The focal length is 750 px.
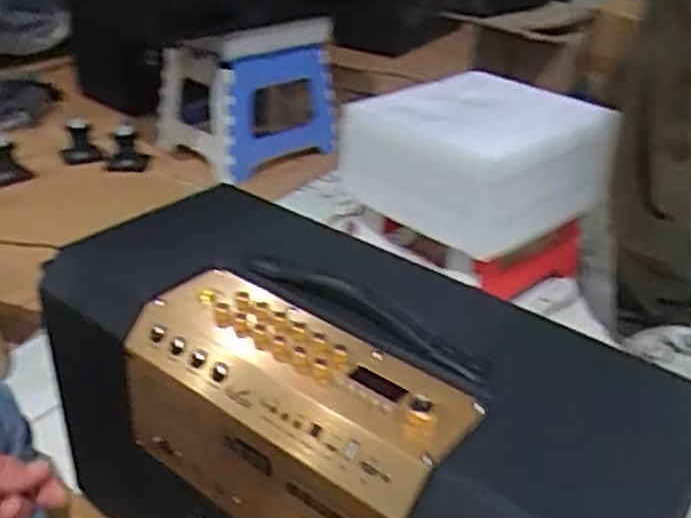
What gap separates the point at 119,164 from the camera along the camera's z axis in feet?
5.64

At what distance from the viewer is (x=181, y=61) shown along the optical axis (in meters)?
1.54

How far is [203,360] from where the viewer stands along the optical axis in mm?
610

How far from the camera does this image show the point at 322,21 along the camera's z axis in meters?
1.66

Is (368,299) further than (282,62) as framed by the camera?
No

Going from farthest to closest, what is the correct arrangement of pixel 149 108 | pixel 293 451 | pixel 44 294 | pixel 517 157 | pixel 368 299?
pixel 149 108 → pixel 517 157 → pixel 44 294 → pixel 368 299 → pixel 293 451

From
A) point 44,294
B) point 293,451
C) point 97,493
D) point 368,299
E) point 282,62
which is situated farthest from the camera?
point 282,62

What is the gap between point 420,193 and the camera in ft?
3.71

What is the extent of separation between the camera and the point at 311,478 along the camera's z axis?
0.54m

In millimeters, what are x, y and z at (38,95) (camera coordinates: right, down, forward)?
(-817, -435, 2001)

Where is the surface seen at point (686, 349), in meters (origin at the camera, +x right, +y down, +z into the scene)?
(0.487, 0.129, 1.065)

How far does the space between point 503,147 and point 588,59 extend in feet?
3.09

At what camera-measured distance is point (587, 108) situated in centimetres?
121.5

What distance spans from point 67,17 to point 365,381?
1.80 m

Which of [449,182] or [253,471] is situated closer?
[253,471]

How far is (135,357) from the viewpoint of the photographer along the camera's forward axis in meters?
0.65

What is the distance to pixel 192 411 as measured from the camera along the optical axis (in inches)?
24.36

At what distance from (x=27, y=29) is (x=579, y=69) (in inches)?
57.42

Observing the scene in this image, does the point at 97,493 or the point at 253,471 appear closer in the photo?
the point at 253,471

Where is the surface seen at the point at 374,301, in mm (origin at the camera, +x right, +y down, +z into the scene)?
(25, 37, 649)

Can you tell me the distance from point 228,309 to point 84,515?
0.36 m

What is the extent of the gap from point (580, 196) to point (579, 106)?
0.15m

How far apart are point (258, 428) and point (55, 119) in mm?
1512
